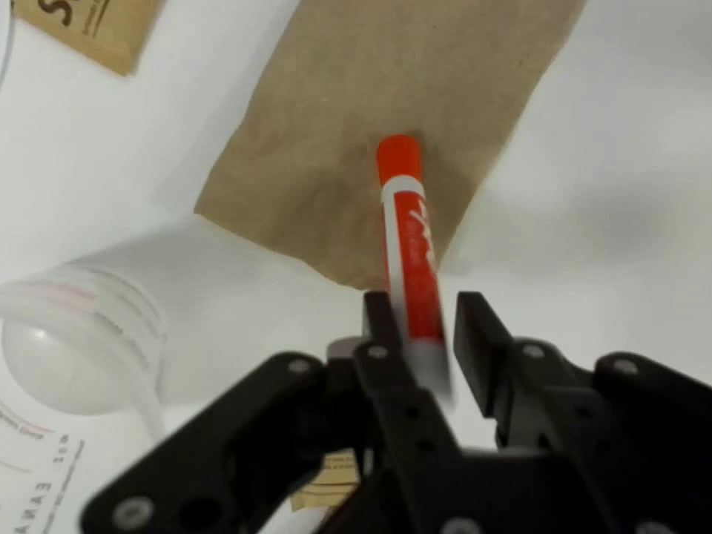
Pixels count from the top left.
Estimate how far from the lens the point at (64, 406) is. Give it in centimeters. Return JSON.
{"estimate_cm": 21.9}

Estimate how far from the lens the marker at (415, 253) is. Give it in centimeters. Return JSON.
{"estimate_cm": 17.8}

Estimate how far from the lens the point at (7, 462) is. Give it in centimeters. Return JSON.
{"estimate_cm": 18.3}

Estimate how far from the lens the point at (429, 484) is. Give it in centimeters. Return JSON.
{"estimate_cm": 7.8}

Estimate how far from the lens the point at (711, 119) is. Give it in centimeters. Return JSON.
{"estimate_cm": 26.7}

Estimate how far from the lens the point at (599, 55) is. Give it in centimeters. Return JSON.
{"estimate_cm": 24.7}

